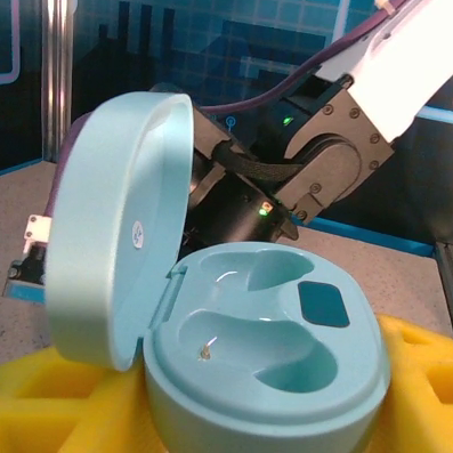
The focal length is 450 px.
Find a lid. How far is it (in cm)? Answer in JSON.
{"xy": [119, 213], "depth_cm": 5.0}
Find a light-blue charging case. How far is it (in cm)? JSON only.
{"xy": [256, 336], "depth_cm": 7.3}
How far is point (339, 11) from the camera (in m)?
0.691
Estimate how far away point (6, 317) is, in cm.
41.5
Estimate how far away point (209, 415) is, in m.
0.056
